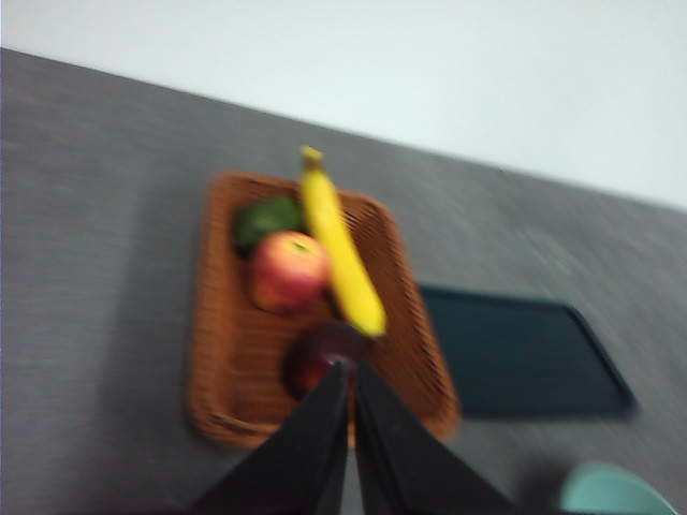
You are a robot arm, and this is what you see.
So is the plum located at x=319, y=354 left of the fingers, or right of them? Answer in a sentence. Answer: To center on the plum located at x=319, y=354, the arm must translate left.
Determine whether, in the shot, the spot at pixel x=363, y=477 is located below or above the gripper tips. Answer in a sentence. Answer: The spot at pixel x=363, y=477 appears below the gripper tips in the shot.
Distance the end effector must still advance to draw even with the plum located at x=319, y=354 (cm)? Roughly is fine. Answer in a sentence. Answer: The forward offset of the plum located at x=319, y=354 from the gripper's fingertips along the gripper's pointing direction is 20 cm.
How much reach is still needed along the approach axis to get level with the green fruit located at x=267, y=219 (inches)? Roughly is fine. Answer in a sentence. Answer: In the pointing direction, the distance still to close between the jaws and the green fruit located at x=267, y=219 is 13 in.
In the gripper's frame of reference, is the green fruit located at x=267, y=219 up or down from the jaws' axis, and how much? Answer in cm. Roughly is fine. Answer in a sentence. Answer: For the arm to point straight at the green fruit located at x=267, y=219, its up/down shift in the tool frame is 5 cm down.
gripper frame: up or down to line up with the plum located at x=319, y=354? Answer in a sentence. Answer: In the end effector's frame, the vertical direction toward the plum located at x=319, y=354 is down.
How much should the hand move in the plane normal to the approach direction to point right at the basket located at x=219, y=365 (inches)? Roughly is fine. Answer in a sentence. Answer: To center the basket located at x=219, y=365 on the tool axis, the gripper moves 4 in left and 5 in down.
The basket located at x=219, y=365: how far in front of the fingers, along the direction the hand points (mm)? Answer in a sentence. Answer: Along the tool axis, the basket located at x=219, y=365 sits beyond the tool tip by 196 mm.
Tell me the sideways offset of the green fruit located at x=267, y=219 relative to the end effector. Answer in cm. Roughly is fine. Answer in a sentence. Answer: For the fingers to line up with the green fruit located at x=267, y=219, the hand should shift 8 cm left.
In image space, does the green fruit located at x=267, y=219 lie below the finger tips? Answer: No.
